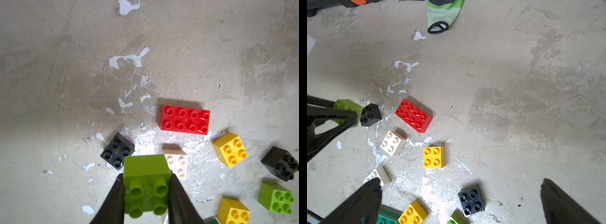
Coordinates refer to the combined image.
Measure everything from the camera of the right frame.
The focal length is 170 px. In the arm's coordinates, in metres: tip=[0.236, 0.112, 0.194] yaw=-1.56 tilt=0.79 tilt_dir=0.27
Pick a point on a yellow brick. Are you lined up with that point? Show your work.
Yellow brick: pixel (413, 217)
Where the gripper would land if it went straight down: (486, 162)
Gap right in the image ≈ -0.116 m
Gap up in the image ≈ -0.078 m
Image right, in the arm's axes = (cos(yaw), sin(yaw)) = (cos(-1.56), sin(-1.56)) = (0.011, -1.000)
Image up, in the arm's axes = (-sin(yaw), cos(yaw)) = (1.000, 0.011)
Move = gap right × image right + gap up × image up = -0.116 × (0.011, -1.000) + (-0.078) × (1.000, 0.011) = (-0.079, 0.115) m
New position = tip + move = (0.236, 0.112) + (-0.079, 0.115) = (0.157, 0.227) m
Distance to move = √((-0.079)² + 0.115²) = 0.140 m
Lined up (within 0.02 m)? 0.140 ≥ 0.02, so no
